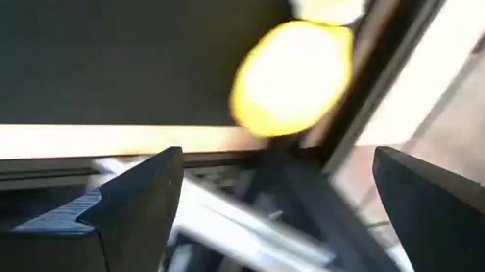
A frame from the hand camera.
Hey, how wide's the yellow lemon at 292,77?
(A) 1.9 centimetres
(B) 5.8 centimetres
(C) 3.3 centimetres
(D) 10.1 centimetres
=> (B) 5.8 centimetres
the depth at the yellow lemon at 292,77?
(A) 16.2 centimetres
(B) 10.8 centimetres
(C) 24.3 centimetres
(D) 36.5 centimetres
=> (A) 16.2 centimetres
